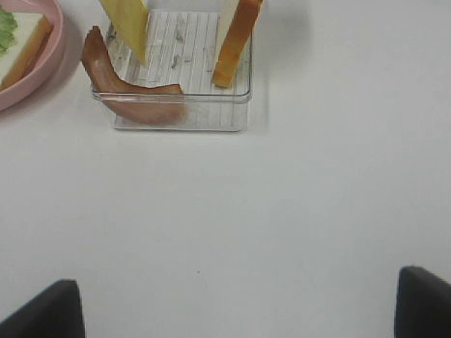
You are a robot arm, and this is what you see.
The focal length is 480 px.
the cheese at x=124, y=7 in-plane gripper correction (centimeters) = left by 9, up by 6
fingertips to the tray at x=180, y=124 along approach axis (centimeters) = 32
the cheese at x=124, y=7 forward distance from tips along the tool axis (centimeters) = 39
